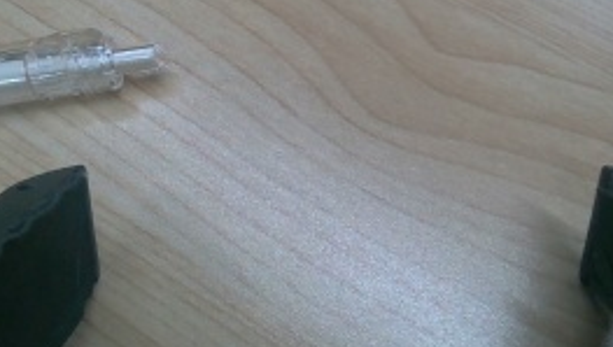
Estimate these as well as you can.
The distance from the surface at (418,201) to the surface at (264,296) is 37 millimeters.
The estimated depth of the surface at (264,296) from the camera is 97 millimeters.
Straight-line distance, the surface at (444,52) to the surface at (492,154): 28 millimeters.
